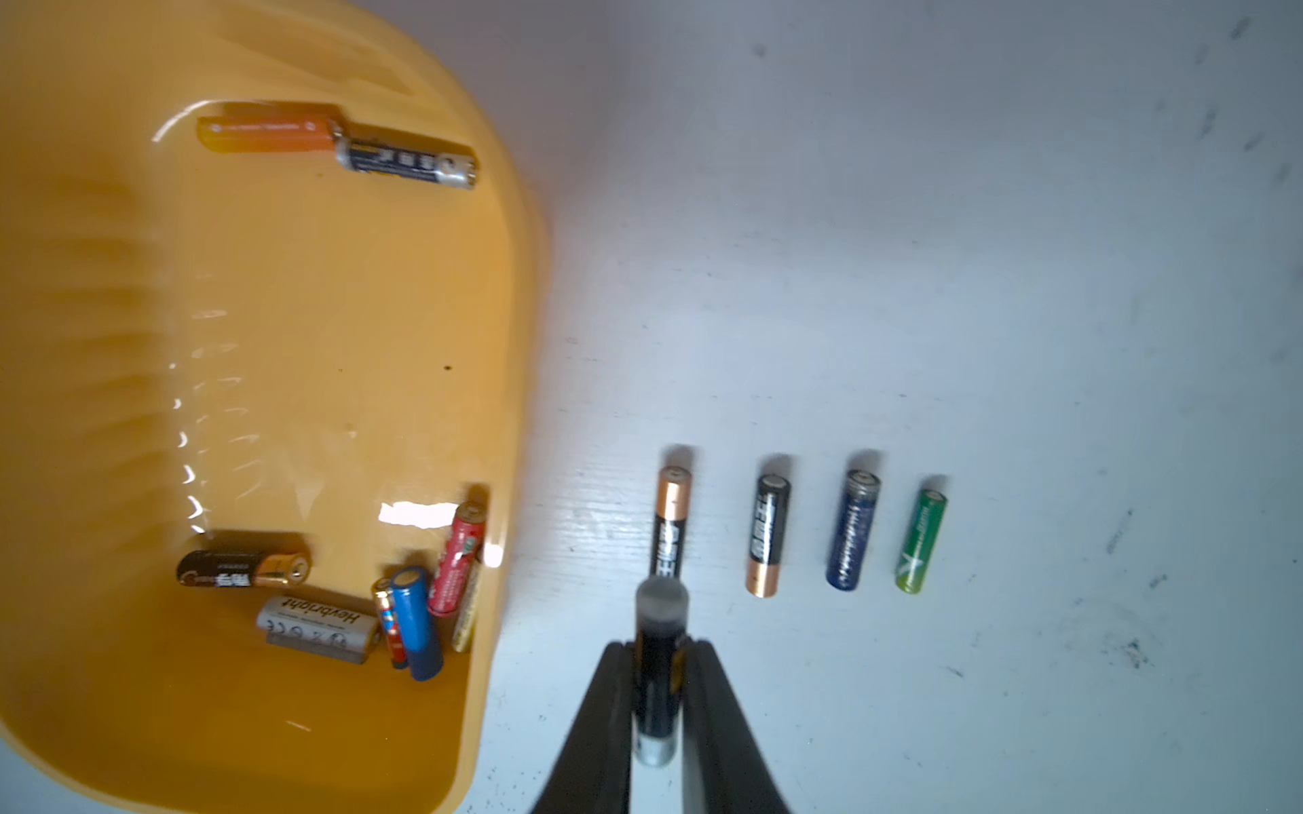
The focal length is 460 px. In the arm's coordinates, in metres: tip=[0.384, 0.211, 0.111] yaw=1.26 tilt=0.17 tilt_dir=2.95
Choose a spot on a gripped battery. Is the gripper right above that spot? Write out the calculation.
Gripped battery: at (657, 677)
Where the gripper would land: (652, 664)
Error right in the picture ≈ 0.000 m
Error up in the picture ≈ 0.005 m, after correcting for the viewing angle (in raw pixels, the point is below the landing spot)
Picture right, in the arm's axes = (cos(yaw), sin(yaw)) = (cos(1.26), sin(1.26)) = (0.306, 0.952)
Picture up, in the arm's axes = (-sin(yaw), cos(yaw)) = (-0.952, 0.306)
Move = error right × picture right + error up × picture up = 0.000 × (0.306, 0.952) + 0.005 × (-0.952, 0.306) = (-0.005, 0.002) m
New position = tip + move = (0.384, 0.211) + (-0.005, 0.002) = (0.379, 0.213) m
Distance to move = √((-0.005)² + 0.002²) = 0.005 m
Lined up (within 0.02 m)? 0.005 < 0.02, so yes
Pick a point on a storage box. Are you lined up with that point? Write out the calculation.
Storage box: at (296, 339)
Where the gripper would land: (652, 664)
Error right in the picture ≈ -0.139 m
Error up in the picture ≈ 0.047 m
Picture right, in the arm's axes = (cos(yaw), sin(yaw)) = (cos(1.26), sin(1.26)) = (0.306, 0.952)
Picture up, in the arm's axes = (-sin(yaw), cos(yaw)) = (-0.952, 0.306)
Move = error right × picture right + error up × picture up = -0.139 × (0.306, 0.952) + 0.047 × (-0.952, 0.306) = (-0.087, -0.118) m
New position = tip + move = (0.384, 0.211) + (-0.087, -0.118) = (0.297, 0.093) m
Distance to move = √((-0.087)² + (-0.118)²) = 0.147 m
Lined up (within 0.02 m)? 0.147 ≥ 0.02, so no
